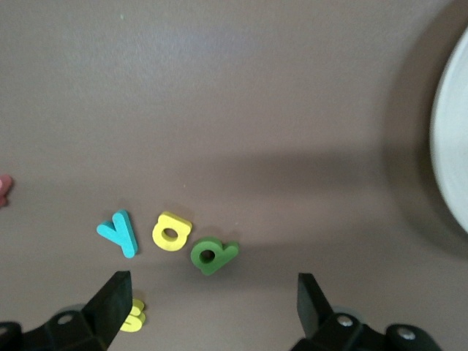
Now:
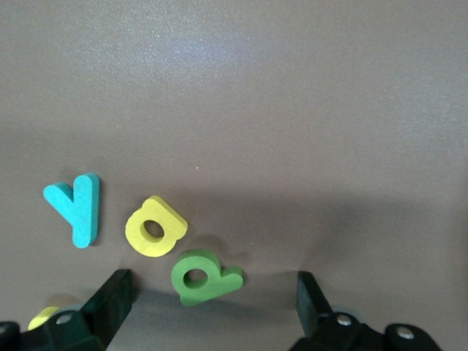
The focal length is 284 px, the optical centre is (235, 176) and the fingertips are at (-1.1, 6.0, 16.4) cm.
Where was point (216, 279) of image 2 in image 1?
[220, 253]
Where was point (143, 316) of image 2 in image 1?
[183, 289]
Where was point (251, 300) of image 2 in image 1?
[249, 259]
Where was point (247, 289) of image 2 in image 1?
[244, 254]
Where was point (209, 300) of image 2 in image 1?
[221, 267]
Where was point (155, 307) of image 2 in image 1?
[189, 281]
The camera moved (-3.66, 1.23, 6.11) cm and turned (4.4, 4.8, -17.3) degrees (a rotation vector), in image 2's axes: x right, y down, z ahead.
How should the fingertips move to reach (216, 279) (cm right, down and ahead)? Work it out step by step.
In image 1: (220, 253)
Lens distortion: small
With the camera's turn undone = (220, 253) rotated by (-4.4, -4.8, 17.3) degrees = (169, 266)
Disparity in x = 169 - 216 = -47 px
Pixels from centre = 169 - 235 = -66 px
Depth = (focal length * move right - pixels from centre * move ahead) / disparity = (284 * (-3.66) - (-66) * 6.11) / (-47) = (-1039.44 - (-403.26)) / (-47) = -636.18 / (-47) = 13.5 cm
Right of the camera = (x - centre x) * depth / focal length = (216 - 235) * 13.5 / 284 = -0.9 cm
Down from the camera = (y - centre y) * depth / focal length = (279 - 176) * 13.5 / 284 = 4.9 cm
From the fingertips = (right, down, depth) - fingertips = (-0.9, 4.9, 13.5) - (-1.1, 6.0, 16.4) = (0.2, -1.1, -2.9) cm
Is that point where the fingertips would close? maybe
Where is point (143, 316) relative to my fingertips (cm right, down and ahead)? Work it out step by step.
In image 1: (183, 289)
Lens distortion: small
With the camera's turn undone = (183, 289) rotated by (-4.4, -4.8, 17.3) degrees = (119, 292)
Disparity in x = 119 - 143 = -24 px
Pixels from centre = 119 - 235 = -116 px
Depth = (focal length * move right - pixels from centre * move ahead) / disparity = (284 * (-3.66) - (-116) * 6.11) / (-24) = (-1039.44 - (-708.76)) / (-24) = -330.68 / (-24) = 13.8 cm
Right of the camera = (x - centre x) * depth / focal length = (143 - 235) * 13.8 / 284 = -4.5 cm
Down from the camera = (y - centre y) * depth / focal length = (316 - 176) * 13.8 / 284 = 6.8 cm
From the fingertips = (right, down, depth) - fingertips = (-4.5, 6.8, 13.8) - (-1.1, 6.0, 16.4) = (-3.4, 0.8, -2.6) cm
Is that point where the fingertips would close? maybe
